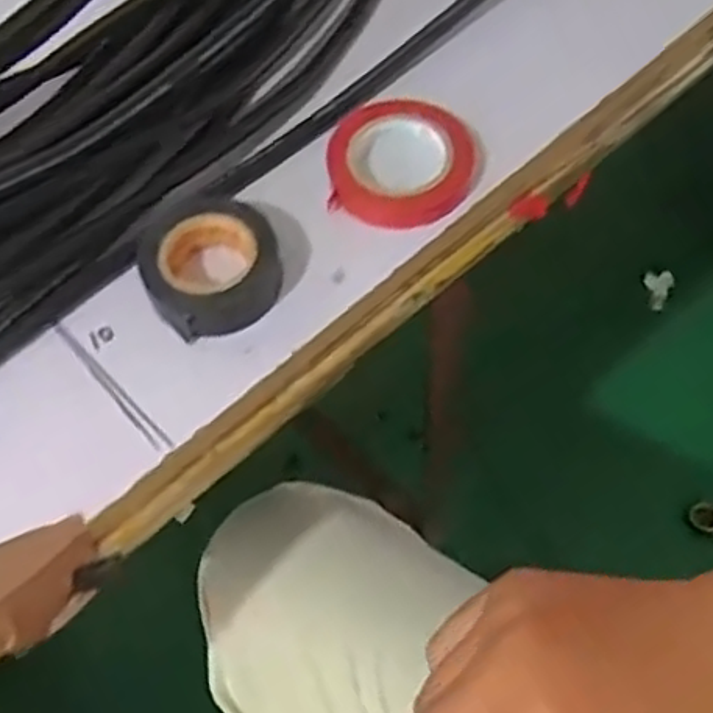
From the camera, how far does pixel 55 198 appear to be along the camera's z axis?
14.26 inches

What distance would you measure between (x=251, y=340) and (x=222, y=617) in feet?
0.88

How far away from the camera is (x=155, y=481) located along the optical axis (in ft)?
1.04

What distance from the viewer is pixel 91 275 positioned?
0.34 m

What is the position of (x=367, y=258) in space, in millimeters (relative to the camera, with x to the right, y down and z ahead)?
(4, -39, 347)

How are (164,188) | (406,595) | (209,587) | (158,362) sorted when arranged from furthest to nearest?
(209,587)
(406,595)
(164,188)
(158,362)

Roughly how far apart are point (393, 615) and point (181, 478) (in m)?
0.20

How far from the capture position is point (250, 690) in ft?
1.75

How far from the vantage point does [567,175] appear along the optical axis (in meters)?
0.40

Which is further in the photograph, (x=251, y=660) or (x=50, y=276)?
(x=251, y=660)

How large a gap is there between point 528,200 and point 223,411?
162 millimetres

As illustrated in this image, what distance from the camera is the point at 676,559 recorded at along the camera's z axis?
1062 mm

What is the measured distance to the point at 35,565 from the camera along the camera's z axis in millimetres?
297

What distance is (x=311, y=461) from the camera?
3.823 ft

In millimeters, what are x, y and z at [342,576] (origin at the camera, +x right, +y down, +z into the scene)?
(-8, 119, 484)

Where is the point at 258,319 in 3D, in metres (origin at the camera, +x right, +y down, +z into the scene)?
(-0.038, -0.014, 0.339)

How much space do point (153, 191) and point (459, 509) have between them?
2.909 feet

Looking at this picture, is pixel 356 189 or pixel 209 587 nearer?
pixel 356 189

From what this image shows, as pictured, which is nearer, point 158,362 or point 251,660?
point 158,362

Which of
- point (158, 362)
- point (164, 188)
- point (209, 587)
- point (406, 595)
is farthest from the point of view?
point (209, 587)

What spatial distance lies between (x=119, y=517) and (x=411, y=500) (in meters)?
0.91

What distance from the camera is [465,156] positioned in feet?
1.19

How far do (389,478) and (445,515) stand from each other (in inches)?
3.52
